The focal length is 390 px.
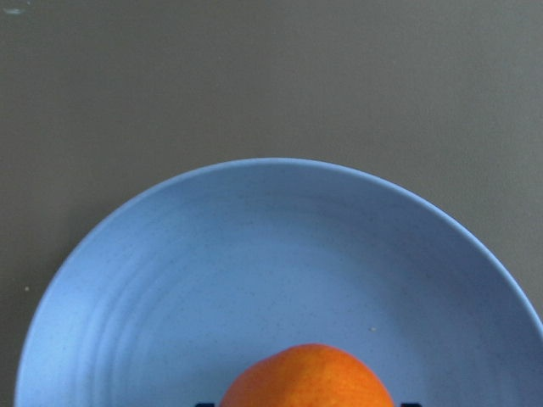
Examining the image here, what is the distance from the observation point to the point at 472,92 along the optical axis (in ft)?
0.581

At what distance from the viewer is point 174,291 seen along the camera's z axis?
7.44 inches

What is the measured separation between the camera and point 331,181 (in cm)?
16.0

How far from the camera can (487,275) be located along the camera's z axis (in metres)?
0.150

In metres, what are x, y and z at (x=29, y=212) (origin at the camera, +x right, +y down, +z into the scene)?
(-0.128, 0.005, 0.206)

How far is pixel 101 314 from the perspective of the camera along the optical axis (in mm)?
185

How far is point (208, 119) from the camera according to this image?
0.193m

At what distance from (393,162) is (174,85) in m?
0.113

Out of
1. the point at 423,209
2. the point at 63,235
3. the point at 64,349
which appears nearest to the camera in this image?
the point at 423,209

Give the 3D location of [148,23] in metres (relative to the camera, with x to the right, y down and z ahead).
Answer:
(-0.062, -0.090, 0.197)

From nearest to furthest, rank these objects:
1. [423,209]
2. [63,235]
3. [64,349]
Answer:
[423,209] < [64,349] < [63,235]

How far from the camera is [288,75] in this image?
18.8 centimetres

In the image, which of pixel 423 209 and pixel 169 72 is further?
pixel 169 72

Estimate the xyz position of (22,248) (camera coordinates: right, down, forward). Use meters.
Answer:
(-0.132, 0.024, 0.207)

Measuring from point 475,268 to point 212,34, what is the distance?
15.8 centimetres

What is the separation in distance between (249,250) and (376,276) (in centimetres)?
5.9

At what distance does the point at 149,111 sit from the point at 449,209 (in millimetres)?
151

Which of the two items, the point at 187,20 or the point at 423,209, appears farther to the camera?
the point at 187,20

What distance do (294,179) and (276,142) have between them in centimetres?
3.3

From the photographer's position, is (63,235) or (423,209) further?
(63,235)

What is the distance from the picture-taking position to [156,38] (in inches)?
7.72

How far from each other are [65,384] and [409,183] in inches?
7.26

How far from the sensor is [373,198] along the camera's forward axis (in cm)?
16.0
